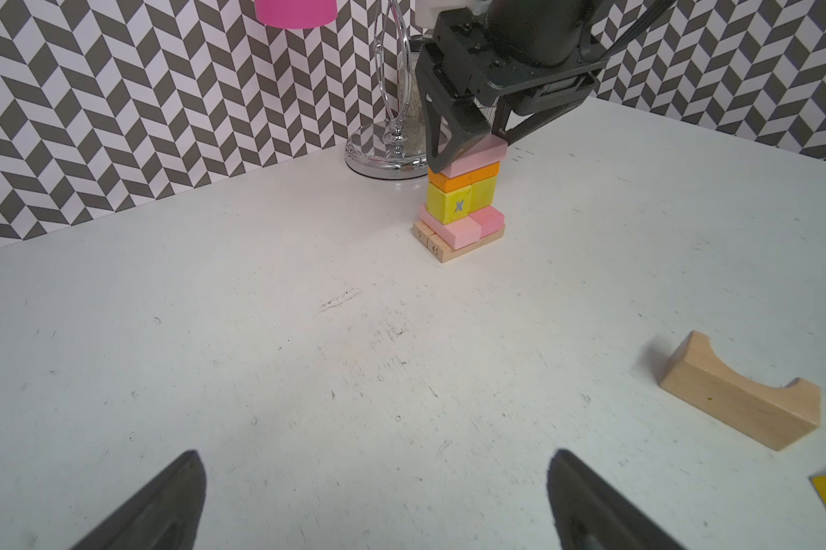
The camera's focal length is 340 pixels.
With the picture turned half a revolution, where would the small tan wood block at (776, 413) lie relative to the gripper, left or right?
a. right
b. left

b.

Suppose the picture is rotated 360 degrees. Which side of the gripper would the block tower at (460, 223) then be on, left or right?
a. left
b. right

b.

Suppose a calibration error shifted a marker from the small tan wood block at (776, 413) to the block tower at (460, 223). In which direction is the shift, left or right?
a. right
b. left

b.

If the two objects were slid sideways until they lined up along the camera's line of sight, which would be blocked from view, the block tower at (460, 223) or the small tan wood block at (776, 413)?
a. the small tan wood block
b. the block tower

b.

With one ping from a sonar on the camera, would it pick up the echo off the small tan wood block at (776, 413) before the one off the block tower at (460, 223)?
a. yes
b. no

a.

